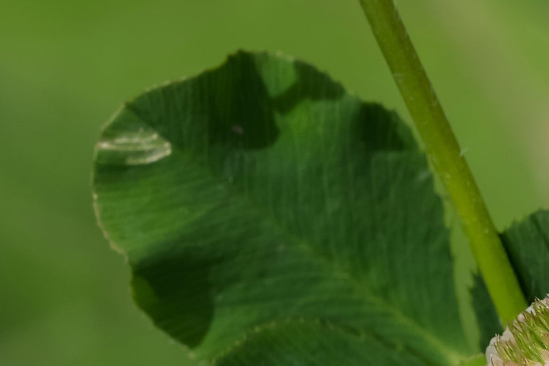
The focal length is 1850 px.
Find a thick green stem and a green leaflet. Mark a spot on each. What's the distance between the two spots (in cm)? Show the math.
Thick green stem: at (428, 122), depth ≈ 8.4 cm
Green leaflet: at (276, 208), depth ≈ 10.2 cm
Offset across the image ≈ 1.0 cm
Depth offset = 10.2 − 8.4 = 1.8 cm
Straight-line distance = √(offset across the image² + depth offset²) = √(1.0² + 1.8²) = 2.1 cm
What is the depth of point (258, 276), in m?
0.102
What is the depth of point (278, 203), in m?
0.102
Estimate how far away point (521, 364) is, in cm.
8.2
